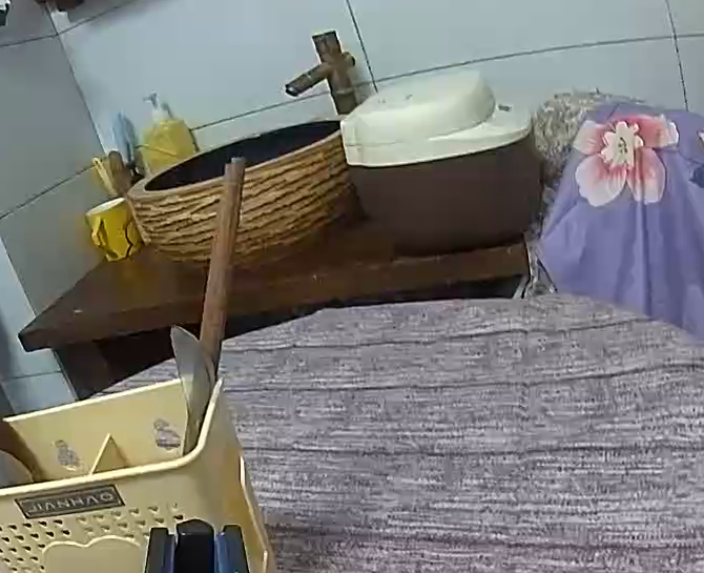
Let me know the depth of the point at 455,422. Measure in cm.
47.1 centimeters
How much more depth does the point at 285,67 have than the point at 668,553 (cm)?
86.8 centimeters
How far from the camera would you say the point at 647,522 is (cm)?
33.7 centimeters
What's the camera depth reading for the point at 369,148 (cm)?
74.9 centimeters
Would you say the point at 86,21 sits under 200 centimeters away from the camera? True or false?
true
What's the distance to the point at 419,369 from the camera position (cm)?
55.2 centimeters
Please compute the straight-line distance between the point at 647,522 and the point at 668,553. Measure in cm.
2.7 centimeters
